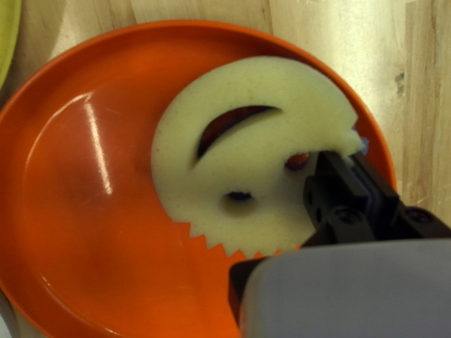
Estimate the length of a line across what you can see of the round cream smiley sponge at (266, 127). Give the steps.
Actual size ≈ 9.8 cm
Edges: (200, 235), (305, 64)
Size in the image = sqrt((305 - 200)^2 + (235 - 64)^2) = 201 px
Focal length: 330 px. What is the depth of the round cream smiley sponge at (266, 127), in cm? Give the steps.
Depth = focal length * actual size / size in the image = 330 * 9.8 / 201 = 16.1 cm
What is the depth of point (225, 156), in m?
0.15
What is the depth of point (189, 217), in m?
0.17
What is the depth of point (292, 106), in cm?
13.9
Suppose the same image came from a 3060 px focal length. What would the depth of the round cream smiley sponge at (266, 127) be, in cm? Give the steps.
Depth = focal length * actual size / size in the image = 3060 * 9.8 / 201 = 149.2 cm
